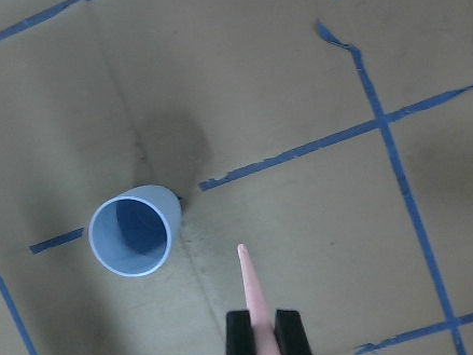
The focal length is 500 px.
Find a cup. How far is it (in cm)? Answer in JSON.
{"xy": [135, 227], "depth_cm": 55.5}
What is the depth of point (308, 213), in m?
0.551
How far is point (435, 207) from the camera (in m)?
0.534
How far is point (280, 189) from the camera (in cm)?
55.0
